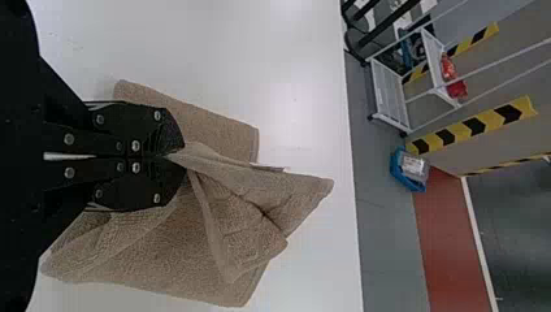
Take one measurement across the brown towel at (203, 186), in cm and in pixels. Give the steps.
Actual span ~ 20.8 cm
Edges: (160, 292), (231, 120)
Apparent span = sqrt((231 - 160)**2 + (292 - 120)**2) = 186 px
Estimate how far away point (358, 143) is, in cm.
192.9
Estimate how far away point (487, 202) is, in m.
2.82
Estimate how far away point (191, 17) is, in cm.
41.7
